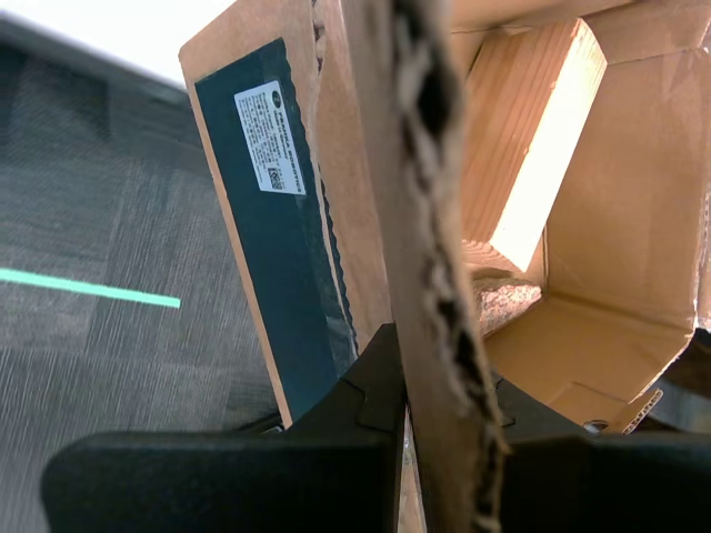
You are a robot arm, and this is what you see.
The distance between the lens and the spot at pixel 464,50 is 23 cm.
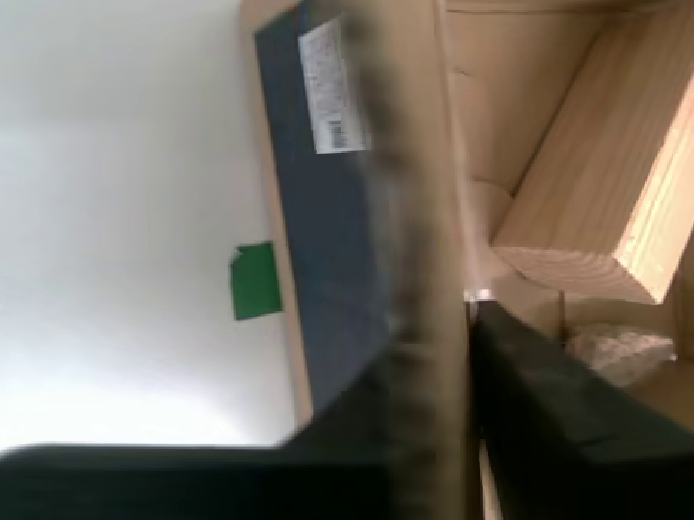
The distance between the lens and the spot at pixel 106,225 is 18 cm.
